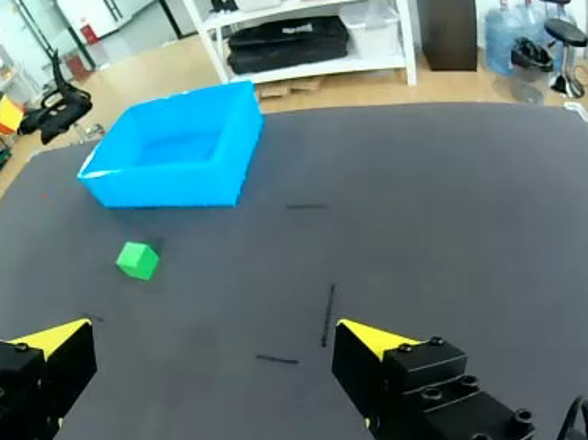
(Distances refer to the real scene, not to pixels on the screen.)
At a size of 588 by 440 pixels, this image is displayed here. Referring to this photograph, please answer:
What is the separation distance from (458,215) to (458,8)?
1704 mm

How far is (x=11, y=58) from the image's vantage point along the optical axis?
3.028 m

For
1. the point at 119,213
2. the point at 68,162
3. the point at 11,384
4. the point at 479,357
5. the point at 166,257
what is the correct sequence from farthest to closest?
the point at 68,162, the point at 119,213, the point at 166,257, the point at 479,357, the point at 11,384

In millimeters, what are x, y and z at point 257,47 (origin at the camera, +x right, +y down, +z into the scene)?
(-174, -1008, 1754)

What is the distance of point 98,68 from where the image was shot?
11.489 feet

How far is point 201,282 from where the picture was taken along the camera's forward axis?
325 millimetres

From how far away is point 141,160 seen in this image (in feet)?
1.594

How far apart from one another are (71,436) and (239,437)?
18.1cm

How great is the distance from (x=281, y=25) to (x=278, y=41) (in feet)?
0.560

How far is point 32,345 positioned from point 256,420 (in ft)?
0.679

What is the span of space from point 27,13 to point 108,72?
165.0cm

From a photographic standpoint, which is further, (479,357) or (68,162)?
(68,162)

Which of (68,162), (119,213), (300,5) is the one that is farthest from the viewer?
(300,5)

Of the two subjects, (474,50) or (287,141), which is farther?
(474,50)

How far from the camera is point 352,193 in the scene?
13.95 inches

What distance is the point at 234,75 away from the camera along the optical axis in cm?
188.4

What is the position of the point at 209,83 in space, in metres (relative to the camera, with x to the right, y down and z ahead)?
(-0.585, -0.998, 2.218)

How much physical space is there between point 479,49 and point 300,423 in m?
2.234

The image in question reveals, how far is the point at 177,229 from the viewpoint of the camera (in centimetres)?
38.0

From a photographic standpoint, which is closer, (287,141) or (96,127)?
(287,141)

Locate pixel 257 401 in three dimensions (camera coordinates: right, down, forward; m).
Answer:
(-0.023, 0.146, 0.238)

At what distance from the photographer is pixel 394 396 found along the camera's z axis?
74 mm

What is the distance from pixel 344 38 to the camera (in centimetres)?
163.9
